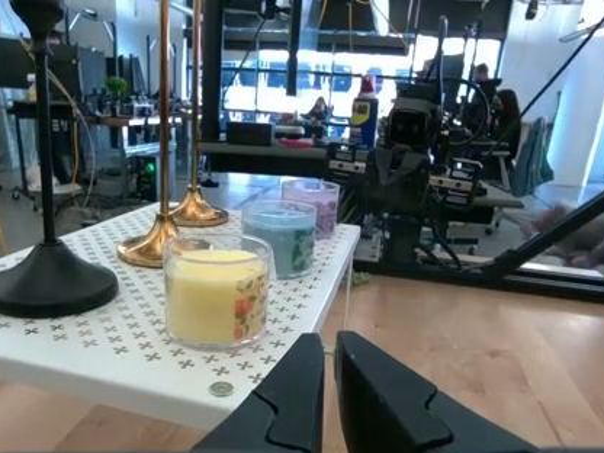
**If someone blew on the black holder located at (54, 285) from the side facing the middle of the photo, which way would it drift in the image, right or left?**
left

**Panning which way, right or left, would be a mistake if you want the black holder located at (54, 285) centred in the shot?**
right

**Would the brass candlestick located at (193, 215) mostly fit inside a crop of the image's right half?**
no

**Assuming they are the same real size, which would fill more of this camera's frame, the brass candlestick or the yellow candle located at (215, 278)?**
the yellow candle

